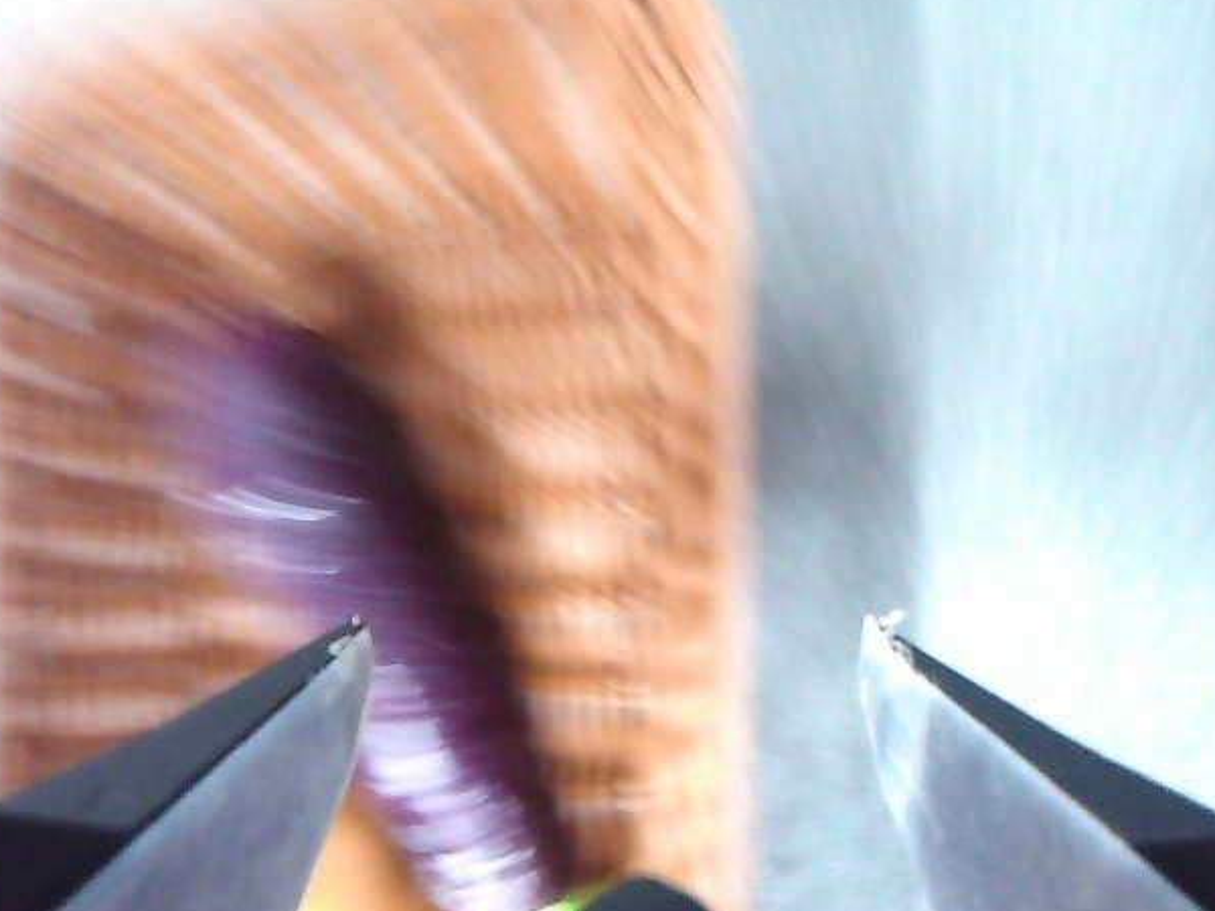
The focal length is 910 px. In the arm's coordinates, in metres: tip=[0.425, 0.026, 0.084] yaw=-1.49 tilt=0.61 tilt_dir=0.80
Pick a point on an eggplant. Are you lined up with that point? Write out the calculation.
Eggplant: at (357, 596)
Going straight down, the gripper lands at: (773, 611)
Error right in the image ≈ -0.071 m
Error up in the image ≈ 0.003 m
Image right, in the arm's axes = (cos(yaw), sin(yaw)) = (cos(-1.49), sin(-1.49)) = (0.081, -0.997)
Image up, in the arm's axes = (-sin(yaw), cos(yaw)) = (0.997, 0.081)
Move = error right × image right + error up × image up = -0.071 × (0.081, -0.997) + 0.003 × (0.997, 0.081) = (-0.003, 0.071) m
New position = tip + move = (0.425, 0.026) + (-0.003, 0.071) = (0.422, 0.097) m
Length of the move = √((-0.003)² + 0.071²) = 0.071 m
Lined up (within 0.02 m)? 0.071 ≥ 0.02, so no
